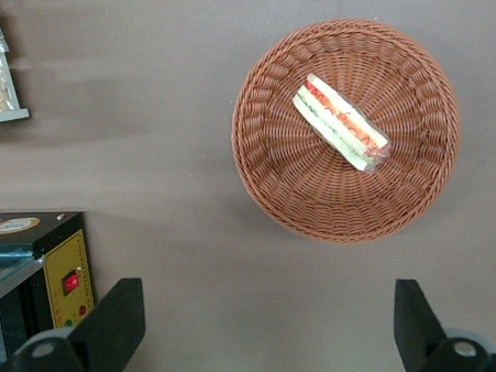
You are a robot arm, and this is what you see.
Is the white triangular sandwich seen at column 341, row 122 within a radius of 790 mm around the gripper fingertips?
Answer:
yes
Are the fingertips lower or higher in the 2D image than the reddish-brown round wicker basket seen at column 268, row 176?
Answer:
lower
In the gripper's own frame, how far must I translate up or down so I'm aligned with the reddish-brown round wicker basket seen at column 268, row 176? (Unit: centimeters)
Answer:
down: 5.8 cm
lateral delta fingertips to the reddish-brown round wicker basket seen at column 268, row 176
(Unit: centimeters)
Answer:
left: 3.5 cm
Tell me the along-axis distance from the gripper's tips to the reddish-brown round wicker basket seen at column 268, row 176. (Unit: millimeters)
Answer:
431 mm
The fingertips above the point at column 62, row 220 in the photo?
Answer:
no
